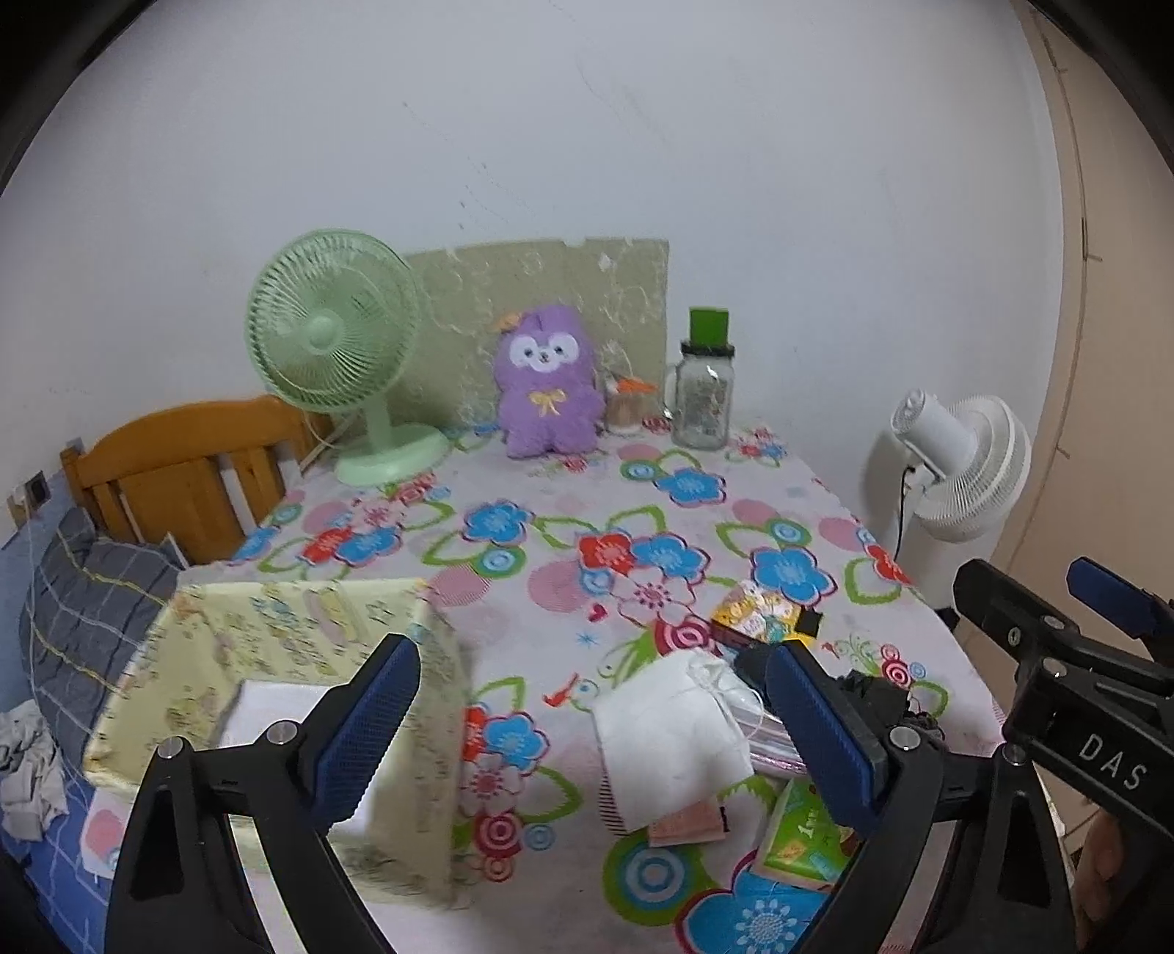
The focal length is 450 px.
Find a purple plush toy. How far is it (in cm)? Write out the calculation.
Position in the image: (544, 365)
Edges: (498, 385), (593, 376)
Size in pixels = sqrt((593 - 498)^2 + (385 - 376)^2) = 95 px
True size ≈ 12.7 cm
Distance = focal length * true size / size in pixels = 450 * 12.7 / 95 = 60.2 cm
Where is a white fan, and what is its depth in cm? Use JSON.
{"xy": [972, 448], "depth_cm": 56.9}
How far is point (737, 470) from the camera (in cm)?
55.1
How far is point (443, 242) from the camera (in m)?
0.554
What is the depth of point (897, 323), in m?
0.654
